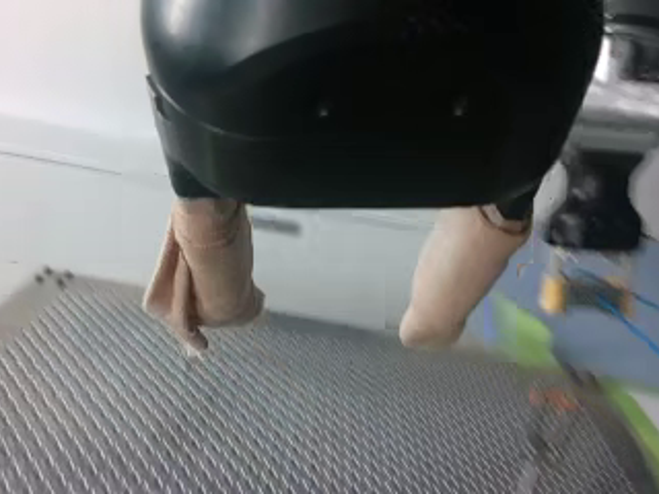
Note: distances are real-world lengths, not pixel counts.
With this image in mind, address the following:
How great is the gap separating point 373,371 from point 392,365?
3.7 centimetres

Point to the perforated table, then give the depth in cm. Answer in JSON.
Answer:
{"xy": [114, 433], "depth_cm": 60.7}

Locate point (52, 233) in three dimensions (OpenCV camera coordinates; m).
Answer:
(-0.610, -0.030, 1.359)

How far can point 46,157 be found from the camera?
51.75 inches

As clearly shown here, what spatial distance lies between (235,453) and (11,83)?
4.005 ft

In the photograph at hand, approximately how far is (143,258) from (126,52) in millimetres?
479

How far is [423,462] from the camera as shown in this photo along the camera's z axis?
0.66 meters

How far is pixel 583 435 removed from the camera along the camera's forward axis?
766mm

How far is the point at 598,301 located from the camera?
50.3cm

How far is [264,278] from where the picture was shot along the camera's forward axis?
134.5 cm

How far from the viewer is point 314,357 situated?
0.82 meters

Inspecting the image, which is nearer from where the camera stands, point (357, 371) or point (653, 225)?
point (357, 371)

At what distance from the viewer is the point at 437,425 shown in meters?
0.73

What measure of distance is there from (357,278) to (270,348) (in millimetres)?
554

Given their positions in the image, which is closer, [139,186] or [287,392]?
[287,392]

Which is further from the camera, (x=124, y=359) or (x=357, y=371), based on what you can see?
(x=357, y=371)

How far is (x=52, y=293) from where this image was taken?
85.0cm

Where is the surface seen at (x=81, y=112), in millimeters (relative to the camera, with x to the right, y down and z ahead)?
(-591, -321, 1480)
